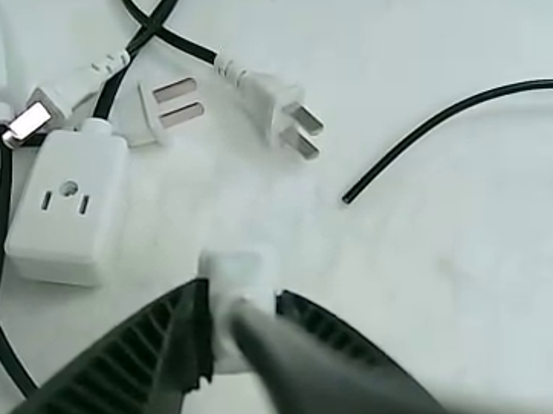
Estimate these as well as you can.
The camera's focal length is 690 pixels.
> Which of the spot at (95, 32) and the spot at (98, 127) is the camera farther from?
spot at (95, 32)
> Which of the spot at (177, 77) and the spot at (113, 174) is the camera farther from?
spot at (177, 77)
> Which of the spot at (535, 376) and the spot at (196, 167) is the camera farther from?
spot at (196, 167)
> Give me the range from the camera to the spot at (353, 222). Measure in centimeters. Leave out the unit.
23.7
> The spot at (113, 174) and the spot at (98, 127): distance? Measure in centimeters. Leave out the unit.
2.5
